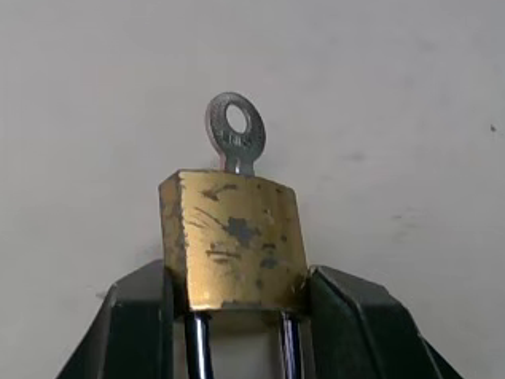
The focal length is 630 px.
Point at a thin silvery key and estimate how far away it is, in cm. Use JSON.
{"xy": [234, 137], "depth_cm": 11.2}
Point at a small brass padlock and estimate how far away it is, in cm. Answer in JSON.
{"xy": [231, 241], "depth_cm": 9.7}
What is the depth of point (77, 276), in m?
0.123
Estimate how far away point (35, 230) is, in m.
0.129
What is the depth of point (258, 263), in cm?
9.7
